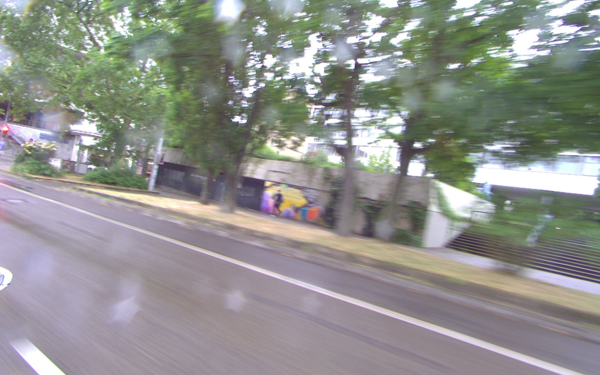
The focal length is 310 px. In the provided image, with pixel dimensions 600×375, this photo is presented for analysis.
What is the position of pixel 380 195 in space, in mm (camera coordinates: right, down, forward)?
(4473, 413, 17181)

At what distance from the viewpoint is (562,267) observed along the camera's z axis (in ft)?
45.3

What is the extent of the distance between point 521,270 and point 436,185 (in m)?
8.96

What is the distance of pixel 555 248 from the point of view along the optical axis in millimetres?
6596

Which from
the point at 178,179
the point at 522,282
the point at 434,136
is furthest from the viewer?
the point at 178,179

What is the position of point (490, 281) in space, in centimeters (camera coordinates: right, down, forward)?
(410, 195, 656)

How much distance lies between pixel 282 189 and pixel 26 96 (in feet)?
61.1

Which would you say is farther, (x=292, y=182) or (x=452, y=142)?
(x=292, y=182)

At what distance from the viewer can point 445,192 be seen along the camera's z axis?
16.5m

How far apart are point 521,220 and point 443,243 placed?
433 inches

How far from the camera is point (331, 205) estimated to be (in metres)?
18.8

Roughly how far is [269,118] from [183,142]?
6038 mm

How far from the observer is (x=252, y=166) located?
24.4m

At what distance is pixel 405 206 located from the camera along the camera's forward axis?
1615cm

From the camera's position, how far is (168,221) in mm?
10751

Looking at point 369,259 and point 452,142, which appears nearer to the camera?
point 369,259

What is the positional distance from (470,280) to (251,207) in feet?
65.2

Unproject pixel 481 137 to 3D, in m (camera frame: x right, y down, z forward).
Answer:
(4.84, -1.27, 8.24)

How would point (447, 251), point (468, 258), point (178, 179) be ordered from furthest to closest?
point (178, 179)
point (447, 251)
point (468, 258)

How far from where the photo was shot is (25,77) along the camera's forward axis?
22.0 metres

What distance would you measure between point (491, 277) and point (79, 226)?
999cm

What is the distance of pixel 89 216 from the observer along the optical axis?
30.8 feet

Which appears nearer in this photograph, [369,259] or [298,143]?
[369,259]
